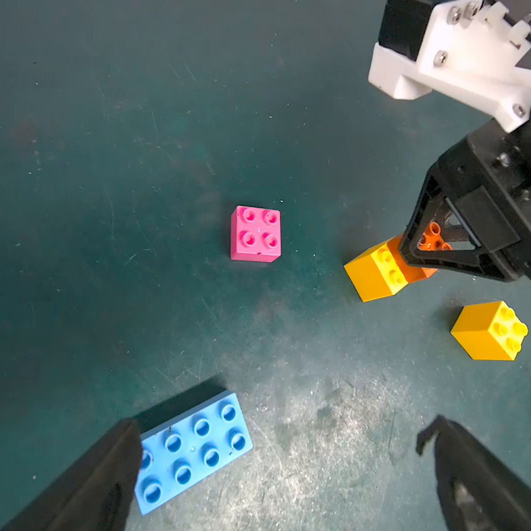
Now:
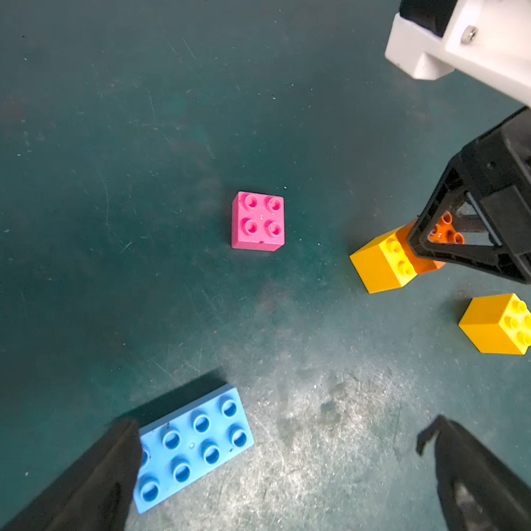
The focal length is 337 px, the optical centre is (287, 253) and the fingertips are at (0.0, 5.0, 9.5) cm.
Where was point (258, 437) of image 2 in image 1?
[257, 442]
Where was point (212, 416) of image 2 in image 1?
[212, 420]
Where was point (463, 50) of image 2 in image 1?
[435, 71]
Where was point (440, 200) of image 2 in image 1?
[424, 207]
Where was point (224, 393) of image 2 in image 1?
[223, 398]
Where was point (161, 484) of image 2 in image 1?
[163, 486]
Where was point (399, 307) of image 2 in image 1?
[392, 315]
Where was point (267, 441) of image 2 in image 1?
[266, 446]
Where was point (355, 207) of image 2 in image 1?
[348, 219]
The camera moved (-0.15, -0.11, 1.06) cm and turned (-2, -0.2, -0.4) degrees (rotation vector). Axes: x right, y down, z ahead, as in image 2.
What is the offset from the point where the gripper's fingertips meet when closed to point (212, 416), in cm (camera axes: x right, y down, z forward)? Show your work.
In image 1: (212, 420)
Lens distortion: small, but non-square pixels can throw off triangulation
Depth ~ 18.0 cm
Right of the camera ~ -4.0 cm
Down from the camera ~ 8.2 cm
Offset = (right, down, depth) - fingertips = (-4.0, 8.2, 18.0) - (0.0, 5.0, 9.5) = (-4.0, 3.2, 8.5) cm
Between the fingers? no
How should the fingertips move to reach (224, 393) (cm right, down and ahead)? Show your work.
In image 1: (223, 398)
Lens distortion: small
Without the rotation = (223, 398) rotated by (2, 0.2, 0.4) degrees = (224, 384)
Disparity in y = 384 - 393 = -9 px, too small to triangulate
Depth ~ 18.5 cm
Right of the camera ~ -3.5 cm
Down from the camera ~ 7.2 cm
Offset = (right, down, depth) - fingertips = (-3.5, 7.2, 18.5) - (0.0, 5.0, 9.5) = (-3.5, 2.2, 9.0) cm
Between the fingers? no
